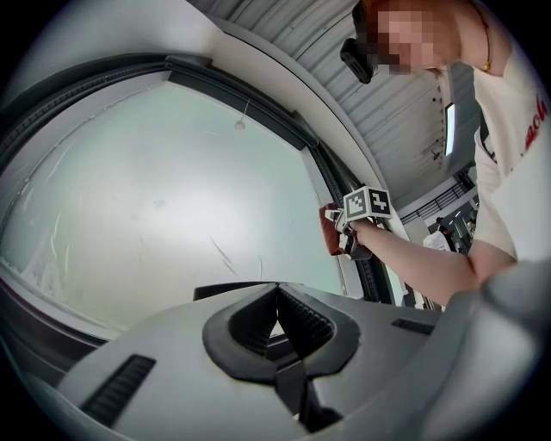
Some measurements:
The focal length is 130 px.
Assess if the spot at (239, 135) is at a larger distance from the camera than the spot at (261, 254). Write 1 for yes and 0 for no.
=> 1
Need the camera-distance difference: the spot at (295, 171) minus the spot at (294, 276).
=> 27.0 cm
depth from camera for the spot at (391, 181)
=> 234.1 cm
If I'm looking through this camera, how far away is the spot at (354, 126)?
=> 130.0 cm
